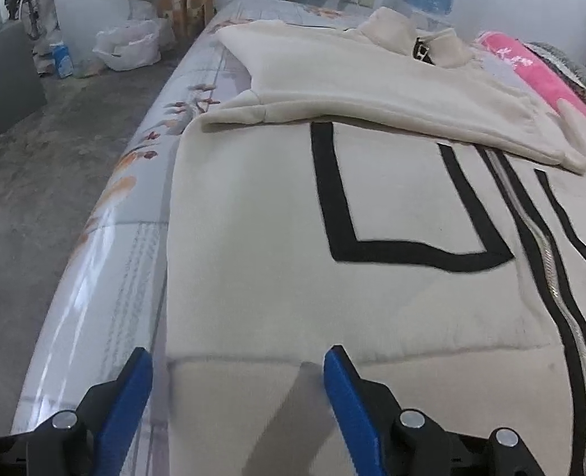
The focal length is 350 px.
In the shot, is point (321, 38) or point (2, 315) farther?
point (2, 315)

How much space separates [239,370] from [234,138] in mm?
145

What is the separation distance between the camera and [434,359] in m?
0.137

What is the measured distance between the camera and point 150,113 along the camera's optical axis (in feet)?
0.813

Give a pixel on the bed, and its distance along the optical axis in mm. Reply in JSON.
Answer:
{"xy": [119, 271], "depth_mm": 146}

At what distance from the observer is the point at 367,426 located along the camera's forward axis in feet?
0.247

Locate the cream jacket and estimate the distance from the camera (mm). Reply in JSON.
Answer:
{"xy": [433, 203], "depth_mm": 206}

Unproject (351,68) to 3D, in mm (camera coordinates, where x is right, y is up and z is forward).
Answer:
(61, 164, 304)

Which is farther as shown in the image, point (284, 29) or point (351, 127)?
point (284, 29)

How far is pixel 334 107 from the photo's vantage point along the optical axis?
9.45 inches

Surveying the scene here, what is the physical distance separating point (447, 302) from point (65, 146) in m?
1.134

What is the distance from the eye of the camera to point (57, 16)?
1.098 meters

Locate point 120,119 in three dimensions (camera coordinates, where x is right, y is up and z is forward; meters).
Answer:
(-0.564, 0.415, 1.014)

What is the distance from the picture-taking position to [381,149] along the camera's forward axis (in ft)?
0.768

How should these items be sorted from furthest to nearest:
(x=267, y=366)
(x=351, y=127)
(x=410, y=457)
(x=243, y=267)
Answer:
(x=351, y=127)
(x=243, y=267)
(x=267, y=366)
(x=410, y=457)

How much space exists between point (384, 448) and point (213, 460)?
6.2cm

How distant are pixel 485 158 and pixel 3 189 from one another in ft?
3.715

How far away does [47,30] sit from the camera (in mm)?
1153

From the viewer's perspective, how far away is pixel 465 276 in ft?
0.562
